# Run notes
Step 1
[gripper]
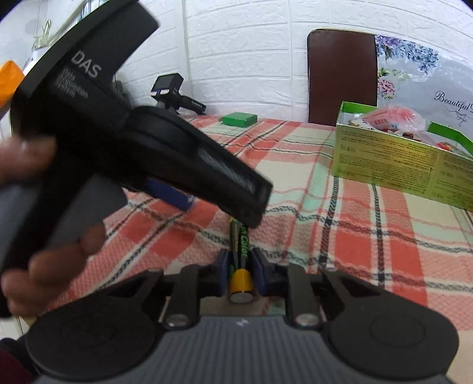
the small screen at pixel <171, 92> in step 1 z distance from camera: 20.3 inches.
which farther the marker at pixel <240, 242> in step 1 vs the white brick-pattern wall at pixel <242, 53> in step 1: The white brick-pattern wall.
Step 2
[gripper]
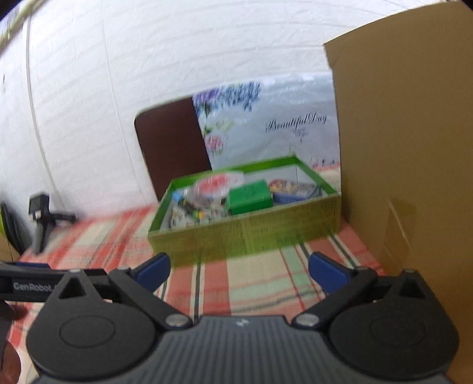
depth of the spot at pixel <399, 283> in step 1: 4.9 inches.
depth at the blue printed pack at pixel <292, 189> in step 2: 14.1 inches.
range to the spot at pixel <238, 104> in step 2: 19.6 inches.
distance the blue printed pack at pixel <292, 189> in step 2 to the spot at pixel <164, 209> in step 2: 8.8 inches.
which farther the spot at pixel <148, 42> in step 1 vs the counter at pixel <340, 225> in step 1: The spot at pixel <148, 42> in step 1.
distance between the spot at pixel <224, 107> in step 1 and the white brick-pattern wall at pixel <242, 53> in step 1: 7.0 inches.
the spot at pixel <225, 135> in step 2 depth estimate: 20.7 inches.
